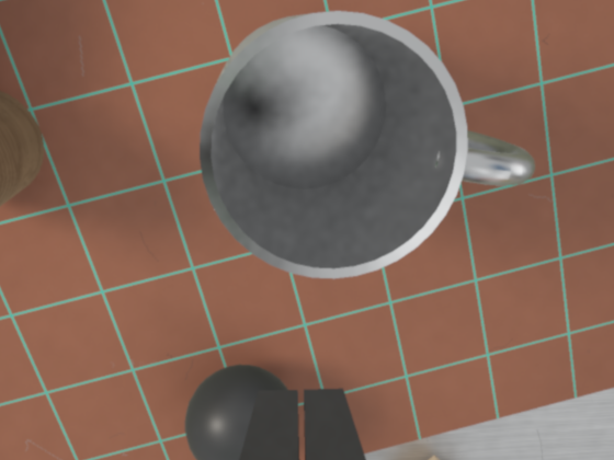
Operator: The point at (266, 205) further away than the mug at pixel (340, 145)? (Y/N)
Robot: N.
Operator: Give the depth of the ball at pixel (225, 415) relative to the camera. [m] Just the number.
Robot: 0.244
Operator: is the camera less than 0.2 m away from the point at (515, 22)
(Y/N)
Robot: N.
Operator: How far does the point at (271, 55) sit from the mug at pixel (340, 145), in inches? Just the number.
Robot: 1.8
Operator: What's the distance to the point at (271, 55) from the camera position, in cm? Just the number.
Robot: 23.8
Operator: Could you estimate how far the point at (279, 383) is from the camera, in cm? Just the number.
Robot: 26.2
